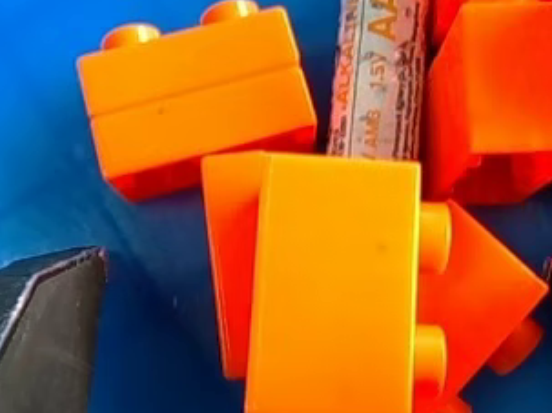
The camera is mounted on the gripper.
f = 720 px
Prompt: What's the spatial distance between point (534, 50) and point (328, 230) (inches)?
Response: roughly 1.5 in

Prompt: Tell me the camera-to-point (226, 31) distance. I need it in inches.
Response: roughly 4.2 in

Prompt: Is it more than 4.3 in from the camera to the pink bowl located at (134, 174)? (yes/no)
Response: pink bowl not visible

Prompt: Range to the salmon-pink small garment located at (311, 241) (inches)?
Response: not in this picture

